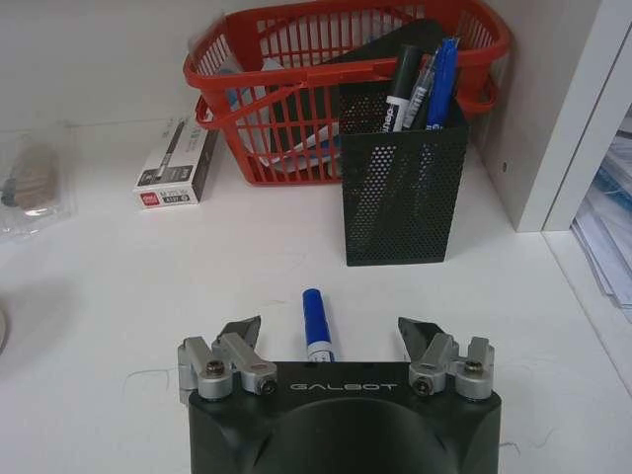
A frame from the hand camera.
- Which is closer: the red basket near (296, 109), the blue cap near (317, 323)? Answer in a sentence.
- From the camera's viewpoint, the closer of the red basket near (296, 109) and the blue cap near (317, 323) is the blue cap.
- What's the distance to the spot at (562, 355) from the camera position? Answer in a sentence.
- The camera sees the spot at (562, 355) at a depth of 8.9 in.
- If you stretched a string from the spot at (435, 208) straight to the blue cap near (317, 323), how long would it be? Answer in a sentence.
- A string stretched from the spot at (435, 208) to the blue cap near (317, 323) would measure 4.2 in.
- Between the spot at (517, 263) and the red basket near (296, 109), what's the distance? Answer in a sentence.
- The direct distance between the spot at (517, 263) and the red basket near (296, 109) works out to 7.9 in.
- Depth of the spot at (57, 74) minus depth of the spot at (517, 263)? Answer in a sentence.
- The offset in depth of the spot at (57, 74) relative to the spot at (517, 263) is 7.6 in.
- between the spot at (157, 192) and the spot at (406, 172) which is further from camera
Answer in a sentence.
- From the camera's viewpoint, the farther of the spot at (157, 192) and the spot at (406, 172) is the spot at (157, 192).
